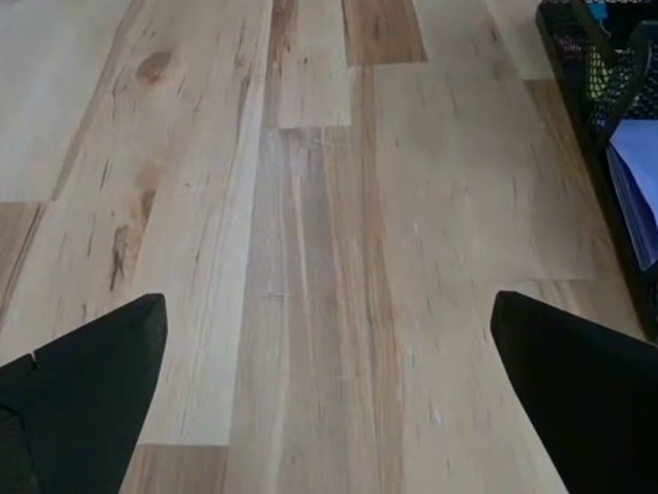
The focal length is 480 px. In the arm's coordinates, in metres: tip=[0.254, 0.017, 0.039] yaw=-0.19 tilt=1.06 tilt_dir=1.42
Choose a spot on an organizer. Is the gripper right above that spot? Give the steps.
Organizer: pixel (654, 79)
Spot straight below the gripper: (337, 399)
Gap right in the picture: about 0.128 m
Gap up in the picture: about 0.107 m
Picture right, in the arm's axes = (cos(yaw), sin(yaw)) = (cos(-0.19), sin(-0.19)) = (0.982, -0.189)
Picture up, in the arm's axes = (-sin(yaw), cos(yaw)) = (0.189, 0.982)
Move = gap right * picture right + gap up * picture up = 0.128 * (0.982, -0.189) + 0.107 * (0.189, 0.982) = (0.146, 0.081) m
Target = tip + move = (0.254, 0.017) + (0.146, 0.081) = (0.400, 0.098) m
Length of the move = sqrt(0.146^2 + 0.081^2) = 0.167 m
Lined up (within 0.02 m)? 0.167 >= 0.02, so no
